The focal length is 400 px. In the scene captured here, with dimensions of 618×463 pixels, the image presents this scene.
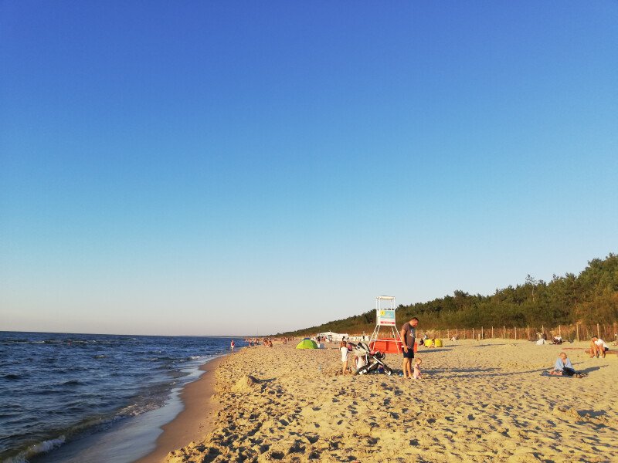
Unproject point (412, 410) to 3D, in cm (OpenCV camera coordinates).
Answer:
(198, 345, 778)

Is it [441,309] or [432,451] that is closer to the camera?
[432,451]

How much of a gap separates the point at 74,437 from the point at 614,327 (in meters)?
35.6

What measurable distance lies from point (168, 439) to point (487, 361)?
626 inches

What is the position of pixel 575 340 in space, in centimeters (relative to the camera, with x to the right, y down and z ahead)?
(2197, 900, 3331)

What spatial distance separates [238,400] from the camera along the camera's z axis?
1186cm

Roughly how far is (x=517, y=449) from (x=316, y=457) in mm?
2775

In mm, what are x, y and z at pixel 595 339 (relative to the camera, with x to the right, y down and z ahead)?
(13584, 5151, 19203)

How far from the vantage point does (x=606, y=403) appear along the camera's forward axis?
8.79 m

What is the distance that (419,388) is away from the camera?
1034cm

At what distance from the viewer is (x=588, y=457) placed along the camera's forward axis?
16.8 feet

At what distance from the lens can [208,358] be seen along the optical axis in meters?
37.8

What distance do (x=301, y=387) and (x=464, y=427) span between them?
6.01m

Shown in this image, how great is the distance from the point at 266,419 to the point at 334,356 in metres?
17.5

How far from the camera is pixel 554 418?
725 centimetres

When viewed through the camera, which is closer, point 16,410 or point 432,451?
point 432,451

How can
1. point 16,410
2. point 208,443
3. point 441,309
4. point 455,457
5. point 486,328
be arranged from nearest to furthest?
point 455,457 < point 208,443 < point 16,410 < point 486,328 < point 441,309

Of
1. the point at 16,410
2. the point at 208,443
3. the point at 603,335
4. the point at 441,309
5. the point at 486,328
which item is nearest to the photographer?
the point at 208,443

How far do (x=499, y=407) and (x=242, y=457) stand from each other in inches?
204

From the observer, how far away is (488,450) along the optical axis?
555 centimetres

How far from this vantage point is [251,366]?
76.6 ft

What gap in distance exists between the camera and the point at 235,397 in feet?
41.6
